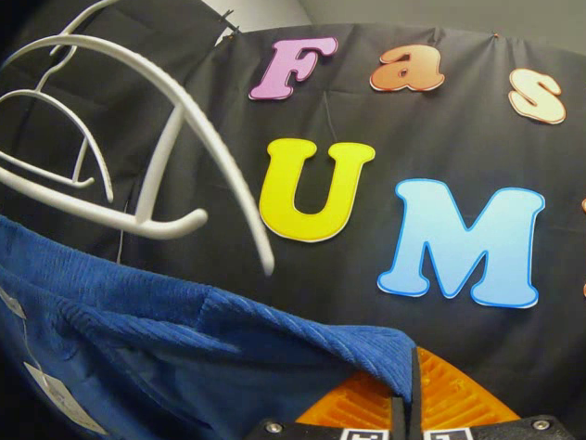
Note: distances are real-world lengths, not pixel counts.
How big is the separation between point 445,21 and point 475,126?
204.7cm

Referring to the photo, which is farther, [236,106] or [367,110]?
[236,106]

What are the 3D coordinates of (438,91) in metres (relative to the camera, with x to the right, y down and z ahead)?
(0.360, -0.399, 0.655)

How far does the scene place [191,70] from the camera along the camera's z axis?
40.91 inches

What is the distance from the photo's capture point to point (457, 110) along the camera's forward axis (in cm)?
61.7

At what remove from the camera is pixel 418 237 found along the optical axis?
22.97 inches

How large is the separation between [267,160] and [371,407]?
76.5 centimetres

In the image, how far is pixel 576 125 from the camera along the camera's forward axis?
18.02 inches

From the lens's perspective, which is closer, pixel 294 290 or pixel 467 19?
pixel 294 290

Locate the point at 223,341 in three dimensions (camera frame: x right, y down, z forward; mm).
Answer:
(-49, 82, 169)

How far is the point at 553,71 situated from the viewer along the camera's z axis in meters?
0.52

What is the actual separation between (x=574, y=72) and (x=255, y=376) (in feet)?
3.60

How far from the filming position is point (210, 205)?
0.84 m

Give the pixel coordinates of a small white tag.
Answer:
(57, 396)

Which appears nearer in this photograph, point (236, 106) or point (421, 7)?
point (236, 106)

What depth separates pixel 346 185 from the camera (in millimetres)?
697

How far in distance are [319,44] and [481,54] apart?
1.779 ft

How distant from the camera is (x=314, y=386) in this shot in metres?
0.16
